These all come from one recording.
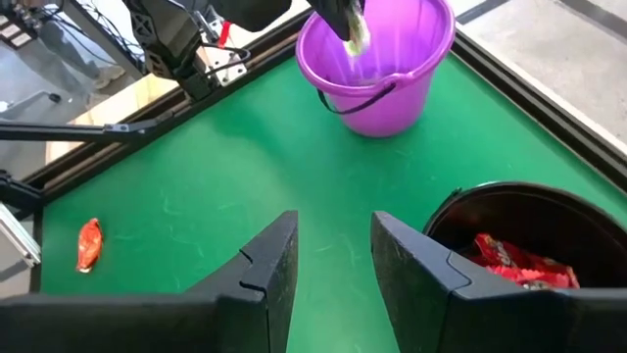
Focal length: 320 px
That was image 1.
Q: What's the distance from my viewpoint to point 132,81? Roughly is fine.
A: Approximately 204 cm.
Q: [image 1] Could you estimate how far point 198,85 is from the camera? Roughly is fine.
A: Approximately 53 cm.
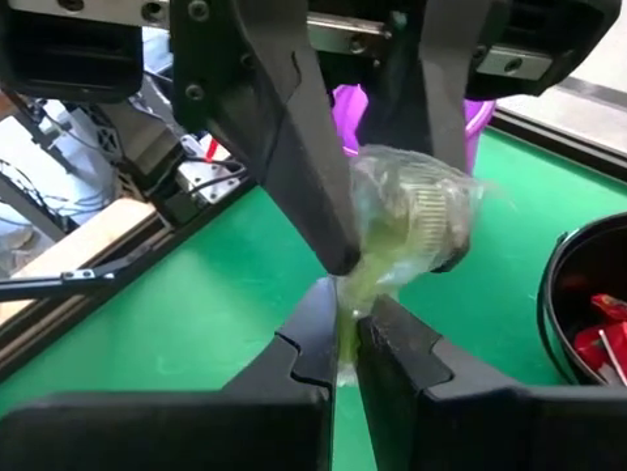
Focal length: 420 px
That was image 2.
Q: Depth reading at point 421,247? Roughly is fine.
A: Approximately 9 cm.
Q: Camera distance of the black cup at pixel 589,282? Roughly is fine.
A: Approximately 32 cm.
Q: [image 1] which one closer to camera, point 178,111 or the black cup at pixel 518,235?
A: The black cup at pixel 518,235.
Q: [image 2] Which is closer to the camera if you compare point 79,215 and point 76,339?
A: Point 76,339.
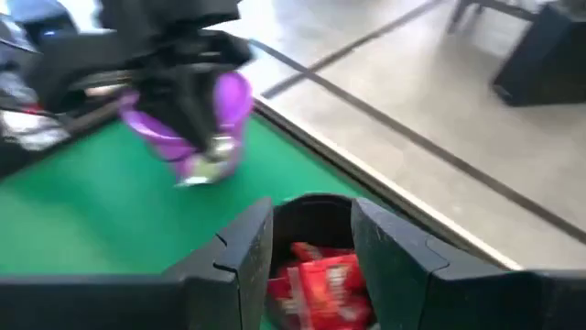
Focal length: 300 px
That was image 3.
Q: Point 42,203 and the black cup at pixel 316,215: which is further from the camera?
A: Point 42,203.
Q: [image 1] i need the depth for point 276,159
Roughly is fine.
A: Approximately 47 cm.
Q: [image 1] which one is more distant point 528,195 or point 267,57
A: Point 267,57.
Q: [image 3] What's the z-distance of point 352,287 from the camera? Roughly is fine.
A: Approximately 32 cm.
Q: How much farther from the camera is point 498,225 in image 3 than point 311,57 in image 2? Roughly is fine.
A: 131 cm.
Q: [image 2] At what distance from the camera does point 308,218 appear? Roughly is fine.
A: Approximately 9 cm.
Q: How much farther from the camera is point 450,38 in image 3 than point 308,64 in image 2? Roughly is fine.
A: 246 cm.
